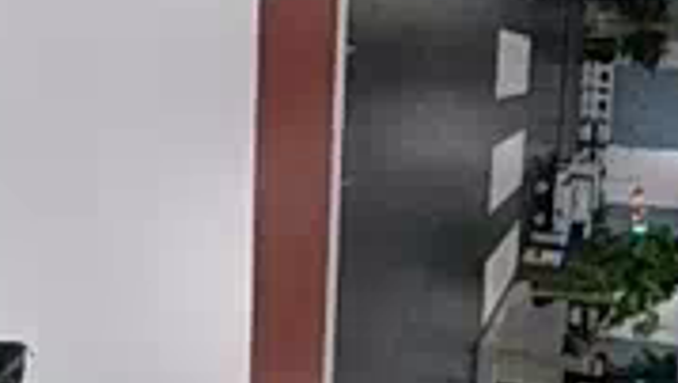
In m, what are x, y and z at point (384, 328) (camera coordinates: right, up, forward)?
(0.228, -0.669, 4.136)

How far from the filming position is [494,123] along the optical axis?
21.499 ft

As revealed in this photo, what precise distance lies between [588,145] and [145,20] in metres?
9.741

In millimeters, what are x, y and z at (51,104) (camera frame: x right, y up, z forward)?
(-126, 39, 361)

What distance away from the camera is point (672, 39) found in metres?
9.226

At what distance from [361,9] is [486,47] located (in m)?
2.961

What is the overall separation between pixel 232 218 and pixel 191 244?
0.163 ft

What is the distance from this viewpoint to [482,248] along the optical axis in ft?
21.343

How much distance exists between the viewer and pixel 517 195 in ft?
26.825

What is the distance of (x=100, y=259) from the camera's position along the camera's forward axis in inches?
16.09

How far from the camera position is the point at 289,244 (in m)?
2.916

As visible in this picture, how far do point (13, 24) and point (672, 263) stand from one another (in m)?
9.420

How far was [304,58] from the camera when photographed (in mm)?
2822

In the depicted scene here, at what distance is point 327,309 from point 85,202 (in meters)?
2.996

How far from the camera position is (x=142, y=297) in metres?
0.445

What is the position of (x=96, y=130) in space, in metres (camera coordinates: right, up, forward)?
(-0.116, 0.029, 0.393)

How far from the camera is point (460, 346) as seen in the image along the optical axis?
5.931 metres

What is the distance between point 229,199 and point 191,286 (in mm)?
63
